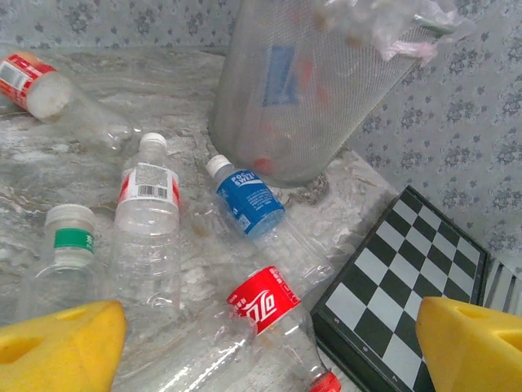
Q: how much do we shift the wrist sideways to center the fingers on the red label
Write numbers in words.
A: left by twelve centimetres
Q: What's the horizontal offset of the blue-labelled white-capped bottle at 249,200 from the tool tip in this view? Write numbers in words.
A: left by two centimetres
Q: Tell me the sideways distance I'd have to cover to line up with the black-and-white checkerboard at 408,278. Write numbers in words.
A: right by nineteen centimetres
Q: How far do the arm's fingertips sit from the green-capped bottle at 69,241? Write numbers in words.
A: twenty-four centimetres
